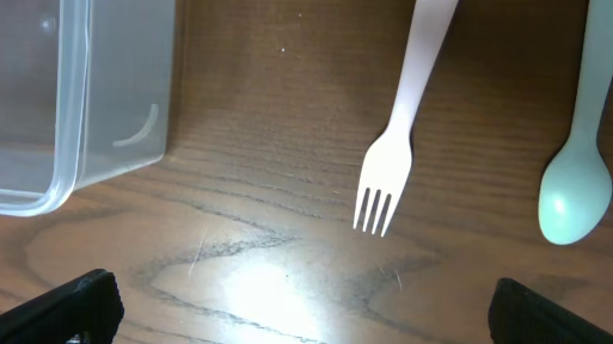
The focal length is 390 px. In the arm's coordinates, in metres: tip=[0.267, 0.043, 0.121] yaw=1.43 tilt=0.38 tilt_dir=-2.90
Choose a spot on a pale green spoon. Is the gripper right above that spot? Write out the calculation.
Pale green spoon: pixel (577, 184)
Going straight down, the gripper lands at: (333, 207)
Error right in the picture ≈ 0.126 m
Error up in the picture ≈ 0.018 m
Picture right, in the arm's axes = (cos(yaw), sin(yaw)) = (cos(1.43), sin(1.43)) = (0.140, 0.990)
Picture up, in the arm's axes = (-sin(yaw), cos(yaw)) = (-0.990, 0.140)
Move = error right * picture right + error up * picture up = 0.126 * (0.140, 0.990) + 0.018 * (-0.990, 0.140) = (0.000, 0.127) m
Target = tip + move = (0.267, 0.043) + (0.000, 0.127) = (0.267, 0.170) m
Distance to move = sqrt(0.000^2 + 0.127^2) = 0.127 m
Lined up (within 0.02 m)? 0.127 >= 0.02, so no
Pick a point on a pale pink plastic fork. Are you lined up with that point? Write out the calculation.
Pale pink plastic fork: pixel (386, 167)
Going straight down, the gripper lands at: (333, 207)
Error right in the picture ≈ 0.030 m
Error up in the picture ≈ 0.023 m
Picture right, in the arm's axes = (cos(yaw), sin(yaw)) = (cos(1.43), sin(1.43)) = (0.140, 0.990)
Picture up, in the arm's axes = (-sin(yaw), cos(yaw)) = (-0.990, 0.140)
Move = error right * picture right + error up * picture up = 0.030 * (0.140, 0.990) + 0.023 * (-0.990, 0.140) = (-0.019, 0.033) m
Target = tip + move = (0.267, 0.043) + (-0.019, 0.033) = (0.248, 0.076) m
Distance to move = sqrt((-0.019)^2 + 0.033^2) = 0.038 m
Lined up (within 0.02 m)? 0.038 >= 0.02, so no
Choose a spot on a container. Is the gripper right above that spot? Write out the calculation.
Container: pixel (48, 22)
Going straight down, the gripper lands at: (333, 207)
Error right in the picture ≈ -0.177 m
Error up in the picture ≈ 0.110 m
Picture right, in the arm's axes = (cos(yaw), sin(yaw)) = (cos(1.43), sin(1.43)) = (0.140, 0.990)
Picture up, in the arm's axes = (-sin(yaw), cos(yaw)) = (-0.990, 0.140)
Move = error right * picture right + error up * picture up = -0.177 * (0.140, 0.990) + 0.110 * (-0.990, 0.140) = (-0.134, -0.160) m
Target = tip + move = (0.267, 0.043) + (-0.134, -0.160) = (0.133, -0.117) m
Distance to move = sqrt((-0.134)^2 + (-0.160)^2) = 0.209 m
Lined up (within 0.02 m)? 0.209 >= 0.02, so no
